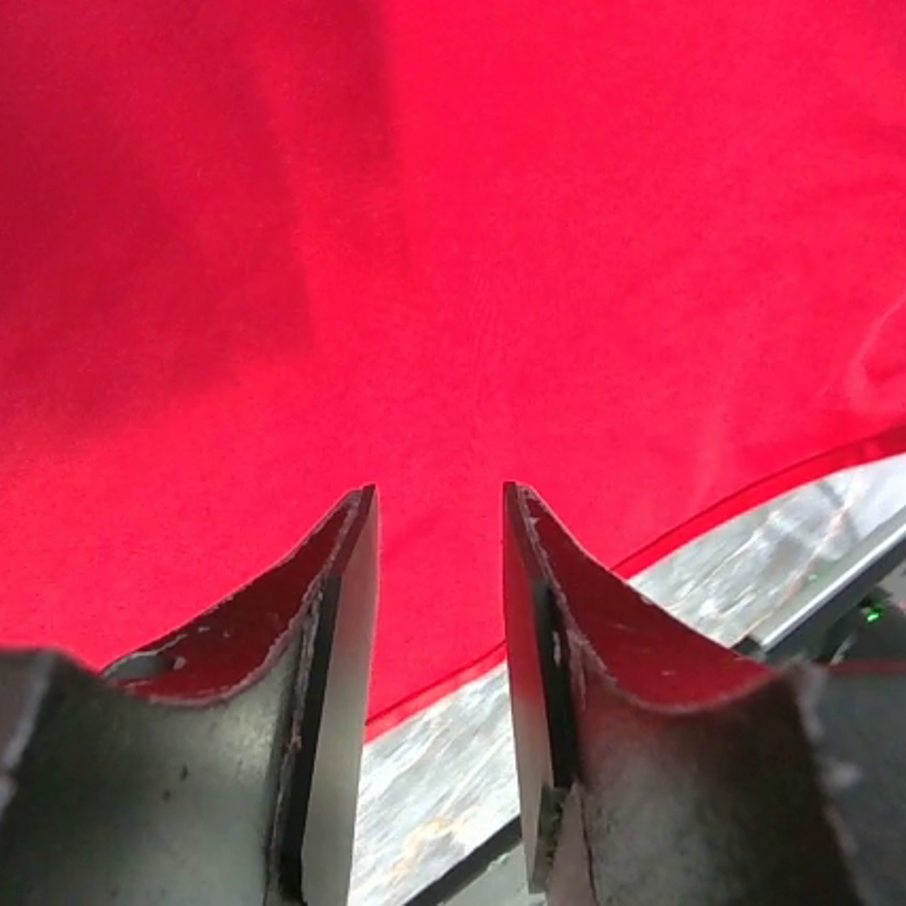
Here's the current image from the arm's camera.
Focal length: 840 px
Relative to the hand, does the red cloth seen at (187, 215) fall on the left or right?
left

How far forward is the red cloth, measured from the fingertips along where the gripper points? (Unit: centimeters) Number only.
3.6

